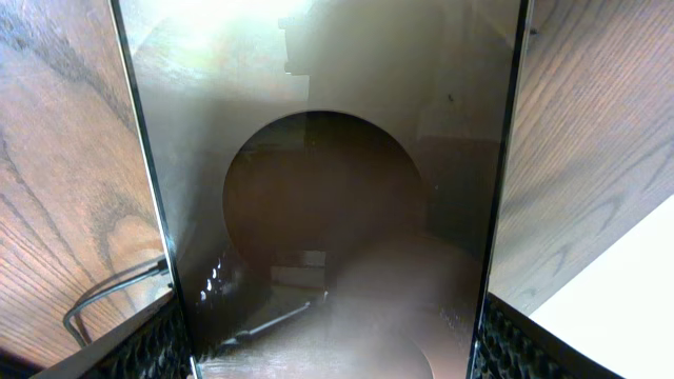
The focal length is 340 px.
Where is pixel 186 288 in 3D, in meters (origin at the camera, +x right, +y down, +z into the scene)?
(-0.039, 0.025, 0.088)

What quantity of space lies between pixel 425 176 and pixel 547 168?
0.278 meters

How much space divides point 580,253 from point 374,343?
539 mm

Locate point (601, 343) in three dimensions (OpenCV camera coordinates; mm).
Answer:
(437, 256, 564)

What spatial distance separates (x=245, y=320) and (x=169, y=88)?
0.061 meters

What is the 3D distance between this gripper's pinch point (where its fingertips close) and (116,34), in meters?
0.143

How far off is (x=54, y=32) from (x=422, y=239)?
6.40 inches

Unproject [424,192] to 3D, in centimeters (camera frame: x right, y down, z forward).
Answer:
(2.0, 0.0, 7.9)

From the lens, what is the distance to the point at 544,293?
0.621 meters

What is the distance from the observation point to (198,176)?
0.079 meters

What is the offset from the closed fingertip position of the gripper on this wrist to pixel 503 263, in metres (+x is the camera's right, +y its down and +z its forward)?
(0.218, 0.063, 0.355)

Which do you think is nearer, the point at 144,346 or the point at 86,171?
the point at 144,346

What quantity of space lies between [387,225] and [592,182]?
1.169ft

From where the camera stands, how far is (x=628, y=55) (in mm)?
222

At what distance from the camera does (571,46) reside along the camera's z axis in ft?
0.673

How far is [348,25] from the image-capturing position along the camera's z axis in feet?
0.220

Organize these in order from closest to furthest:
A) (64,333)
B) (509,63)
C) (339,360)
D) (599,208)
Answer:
(509,63) → (339,360) → (64,333) → (599,208)

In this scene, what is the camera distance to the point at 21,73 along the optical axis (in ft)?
0.470

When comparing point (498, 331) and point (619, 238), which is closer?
point (498, 331)

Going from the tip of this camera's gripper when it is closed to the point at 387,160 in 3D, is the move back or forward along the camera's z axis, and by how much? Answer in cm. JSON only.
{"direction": "back", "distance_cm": 1.9}

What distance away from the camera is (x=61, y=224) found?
21.2 cm

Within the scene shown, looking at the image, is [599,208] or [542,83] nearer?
[542,83]

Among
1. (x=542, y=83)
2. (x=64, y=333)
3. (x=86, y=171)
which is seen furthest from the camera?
(x=64, y=333)

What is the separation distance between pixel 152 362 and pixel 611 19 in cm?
27.3

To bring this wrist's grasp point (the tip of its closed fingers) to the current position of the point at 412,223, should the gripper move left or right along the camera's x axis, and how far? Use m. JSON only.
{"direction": "right", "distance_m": 0.018}

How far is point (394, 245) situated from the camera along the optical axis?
83 millimetres

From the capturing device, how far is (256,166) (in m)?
0.078
